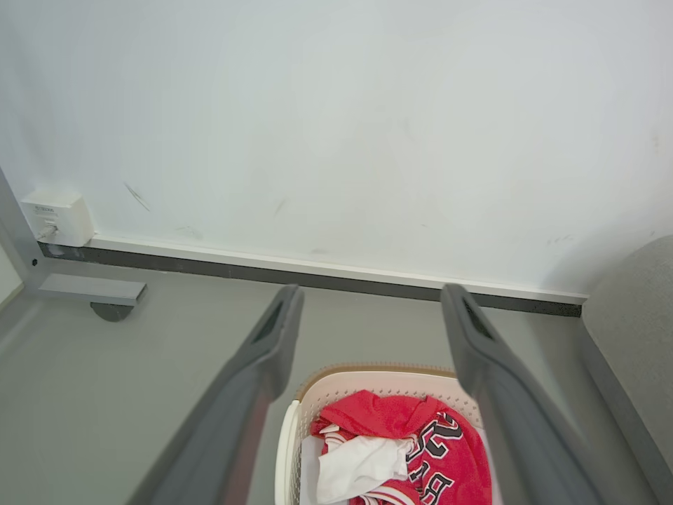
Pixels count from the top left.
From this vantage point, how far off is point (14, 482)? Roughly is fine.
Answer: Approximately 431 mm
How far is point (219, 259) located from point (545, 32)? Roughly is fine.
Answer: Approximately 680 mm
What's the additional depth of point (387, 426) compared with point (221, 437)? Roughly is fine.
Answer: Approximately 379 mm
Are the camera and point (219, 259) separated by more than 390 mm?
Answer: Yes
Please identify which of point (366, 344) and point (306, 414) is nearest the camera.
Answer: Point (306, 414)
